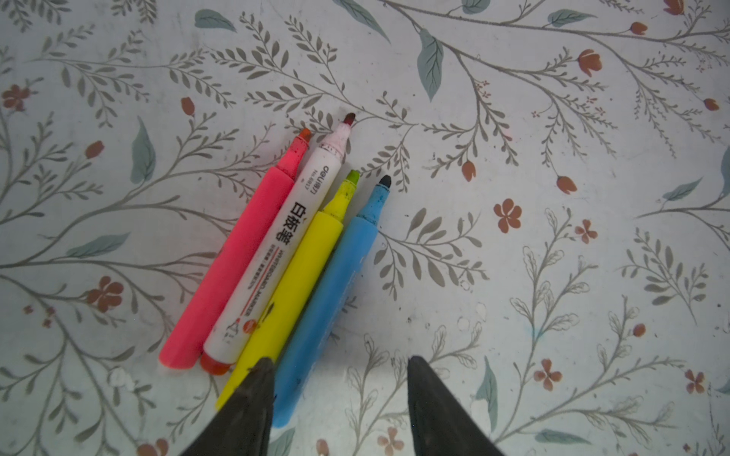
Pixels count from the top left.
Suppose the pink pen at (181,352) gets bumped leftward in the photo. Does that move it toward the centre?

No

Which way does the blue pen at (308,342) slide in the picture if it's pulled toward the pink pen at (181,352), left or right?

Left

